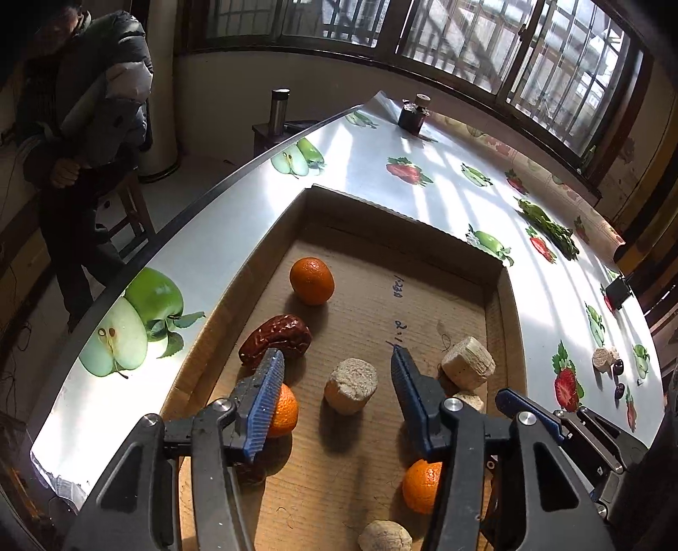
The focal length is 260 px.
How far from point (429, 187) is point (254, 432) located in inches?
14.62

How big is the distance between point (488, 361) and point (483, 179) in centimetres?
44.9

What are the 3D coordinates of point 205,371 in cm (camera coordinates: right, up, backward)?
(-7.4, -4.8, -12.6)

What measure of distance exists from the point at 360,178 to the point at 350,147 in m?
0.09

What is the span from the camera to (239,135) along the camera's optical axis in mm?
1349

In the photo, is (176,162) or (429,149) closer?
(429,149)

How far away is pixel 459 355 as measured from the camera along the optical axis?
0.500ft

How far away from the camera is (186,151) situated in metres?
1.51

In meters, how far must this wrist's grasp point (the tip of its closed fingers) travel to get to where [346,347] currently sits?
0.04

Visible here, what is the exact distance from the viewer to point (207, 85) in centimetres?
109.8

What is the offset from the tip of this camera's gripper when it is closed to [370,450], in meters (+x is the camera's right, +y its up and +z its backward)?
(0.020, -0.064, -0.002)

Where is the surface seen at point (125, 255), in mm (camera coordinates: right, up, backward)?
(-1004, 141, -924)

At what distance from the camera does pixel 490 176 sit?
1.540 feet

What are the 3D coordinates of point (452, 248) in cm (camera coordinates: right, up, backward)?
(10.4, 3.4, -22.0)

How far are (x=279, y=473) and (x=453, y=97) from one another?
52.95 inches

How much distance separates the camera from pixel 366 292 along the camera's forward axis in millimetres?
203

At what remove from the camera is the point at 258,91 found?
3.613ft

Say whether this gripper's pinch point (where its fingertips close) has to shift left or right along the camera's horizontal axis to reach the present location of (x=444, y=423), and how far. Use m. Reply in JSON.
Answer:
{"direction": "right", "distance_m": 0.035}

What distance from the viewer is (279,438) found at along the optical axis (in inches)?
5.03

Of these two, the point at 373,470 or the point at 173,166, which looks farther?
the point at 173,166

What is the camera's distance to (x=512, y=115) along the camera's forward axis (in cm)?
81.1

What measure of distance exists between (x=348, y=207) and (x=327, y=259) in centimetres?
5.0

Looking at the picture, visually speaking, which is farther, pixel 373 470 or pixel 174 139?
pixel 174 139

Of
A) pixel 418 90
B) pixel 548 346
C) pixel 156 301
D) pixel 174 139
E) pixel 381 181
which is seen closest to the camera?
pixel 156 301

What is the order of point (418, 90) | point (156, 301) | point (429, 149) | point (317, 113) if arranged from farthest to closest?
point (317, 113) → point (418, 90) → point (429, 149) → point (156, 301)

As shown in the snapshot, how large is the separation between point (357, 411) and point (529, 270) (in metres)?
0.30

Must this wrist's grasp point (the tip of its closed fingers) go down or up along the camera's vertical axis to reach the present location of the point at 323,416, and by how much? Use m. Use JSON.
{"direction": "down", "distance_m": 0.043}
